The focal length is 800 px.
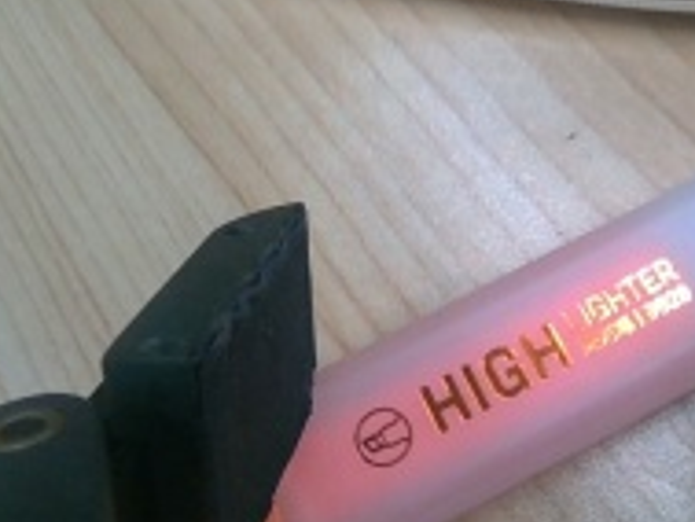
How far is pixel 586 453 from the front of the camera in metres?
0.108

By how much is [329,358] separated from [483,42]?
60mm

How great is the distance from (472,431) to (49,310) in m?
0.069

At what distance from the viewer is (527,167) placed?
0.409 ft

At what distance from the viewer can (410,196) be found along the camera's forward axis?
0.126 meters

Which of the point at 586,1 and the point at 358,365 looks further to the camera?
the point at 586,1

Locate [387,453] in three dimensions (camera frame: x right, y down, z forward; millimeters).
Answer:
(5, 24, 100)

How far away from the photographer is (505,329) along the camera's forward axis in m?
0.103

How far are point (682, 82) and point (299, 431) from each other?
8.3cm

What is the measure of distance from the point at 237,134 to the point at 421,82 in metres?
0.032

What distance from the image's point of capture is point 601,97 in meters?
0.127

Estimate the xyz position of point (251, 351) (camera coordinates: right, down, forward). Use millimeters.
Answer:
(-8, 8, 76)

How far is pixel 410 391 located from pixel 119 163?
0.066m

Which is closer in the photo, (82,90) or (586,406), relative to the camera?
(586,406)

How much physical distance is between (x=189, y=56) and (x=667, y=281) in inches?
3.54

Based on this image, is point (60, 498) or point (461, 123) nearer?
point (60, 498)

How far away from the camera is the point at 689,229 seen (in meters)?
0.103

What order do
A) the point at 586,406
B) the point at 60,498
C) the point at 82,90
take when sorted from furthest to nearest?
the point at 82,90 → the point at 586,406 → the point at 60,498

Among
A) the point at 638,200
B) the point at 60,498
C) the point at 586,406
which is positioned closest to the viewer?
the point at 60,498

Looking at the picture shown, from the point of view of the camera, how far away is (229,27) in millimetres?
145

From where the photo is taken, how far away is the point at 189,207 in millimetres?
133

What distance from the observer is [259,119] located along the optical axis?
137 mm

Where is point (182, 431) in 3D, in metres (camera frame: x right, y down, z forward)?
(-0.013, 0.014, 0.068)
